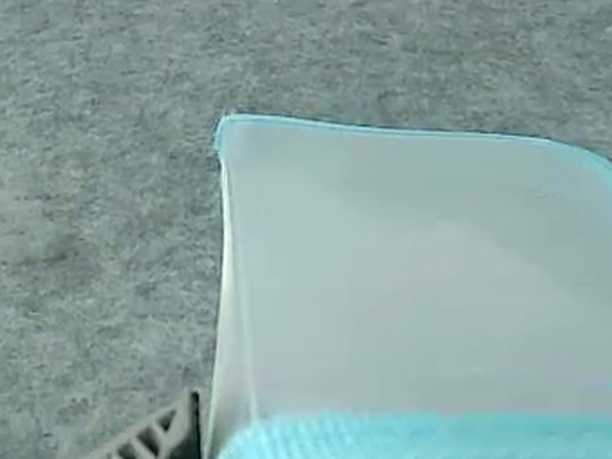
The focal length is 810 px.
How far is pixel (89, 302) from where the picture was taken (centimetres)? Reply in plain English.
Pixel (89, 302) is at a depth of 25.8 centimetres.

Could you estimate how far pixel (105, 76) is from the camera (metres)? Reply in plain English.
Along the camera's viewing axis, pixel (105, 76) is 0.340 metres out.

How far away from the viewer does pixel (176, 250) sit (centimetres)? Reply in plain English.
Relative to the camera, pixel (176, 250) sits at a depth of 27.3 centimetres.

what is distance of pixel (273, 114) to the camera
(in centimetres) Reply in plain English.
The camera is separated from pixel (273, 114) by 32.1 centimetres.

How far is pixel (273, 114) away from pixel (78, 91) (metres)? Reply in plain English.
Measured point to point, pixel (273, 114) and pixel (78, 91) are 0.082 metres apart.

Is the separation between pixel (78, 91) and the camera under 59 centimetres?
yep

